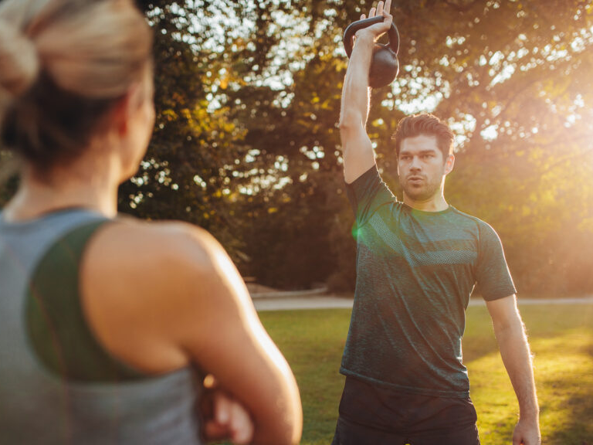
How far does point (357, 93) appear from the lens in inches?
124

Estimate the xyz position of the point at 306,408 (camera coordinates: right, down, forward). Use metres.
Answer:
(0.13, 2.45, 8.08)

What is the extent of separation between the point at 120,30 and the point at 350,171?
7.72ft

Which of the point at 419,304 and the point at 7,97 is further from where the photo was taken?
the point at 419,304

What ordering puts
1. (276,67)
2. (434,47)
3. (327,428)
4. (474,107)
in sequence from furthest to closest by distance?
(276,67) > (474,107) > (434,47) > (327,428)

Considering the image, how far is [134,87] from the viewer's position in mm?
1126

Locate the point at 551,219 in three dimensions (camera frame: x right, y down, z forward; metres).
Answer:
(5.15, -0.07, 12.56)

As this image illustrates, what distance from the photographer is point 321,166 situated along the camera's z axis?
30260mm

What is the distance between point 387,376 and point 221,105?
76.2ft

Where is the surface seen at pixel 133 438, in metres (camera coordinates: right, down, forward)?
(-0.28, 0.37, 1.03)

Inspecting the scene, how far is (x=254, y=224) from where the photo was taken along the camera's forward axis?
29.4 meters

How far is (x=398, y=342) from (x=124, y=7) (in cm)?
236

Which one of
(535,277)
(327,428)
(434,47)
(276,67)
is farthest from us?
(535,277)

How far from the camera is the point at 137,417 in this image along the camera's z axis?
102 cm

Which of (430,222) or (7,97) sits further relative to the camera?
(430,222)

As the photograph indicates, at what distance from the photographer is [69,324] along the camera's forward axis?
0.98m

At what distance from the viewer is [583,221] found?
13.8 meters

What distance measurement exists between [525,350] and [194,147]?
52.6ft

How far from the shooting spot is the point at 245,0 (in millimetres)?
12048

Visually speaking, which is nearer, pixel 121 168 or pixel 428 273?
pixel 121 168

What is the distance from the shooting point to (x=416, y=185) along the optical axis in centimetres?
339

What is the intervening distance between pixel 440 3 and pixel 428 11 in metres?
0.34

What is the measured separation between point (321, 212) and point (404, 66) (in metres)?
18.8
